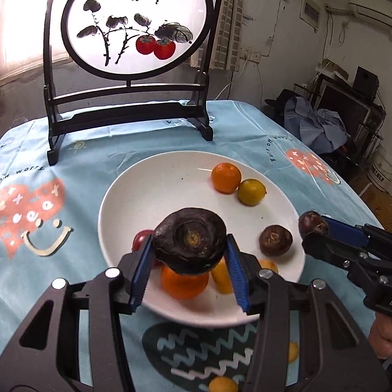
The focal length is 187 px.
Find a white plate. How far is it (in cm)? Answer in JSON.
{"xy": [158, 192], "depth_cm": 26.3}
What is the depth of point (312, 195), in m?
0.295
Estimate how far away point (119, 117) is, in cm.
36.4
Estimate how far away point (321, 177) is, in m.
0.346
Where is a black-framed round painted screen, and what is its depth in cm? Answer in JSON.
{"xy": [128, 37], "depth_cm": 25.6}
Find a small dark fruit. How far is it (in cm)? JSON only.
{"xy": [275, 239], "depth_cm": 20.1}
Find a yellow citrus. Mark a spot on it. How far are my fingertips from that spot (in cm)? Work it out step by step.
Where the fingertips would meet: at (188, 238), depth ≈ 13.1 cm
Yellow citrus: at (251, 191), depth ≈ 25.3 cm
Ahead = object depth - fingertip depth = 25.3 - 13.1 = 12.2 cm
Right of the fingertips ≈ 9.0 cm
Down from the fingertips ≈ -3.3 cm
Straight-line distance = √(ahead² + right² + down²) = √(12.2² + 9.0² + (-3.3)²) = 15.5 cm
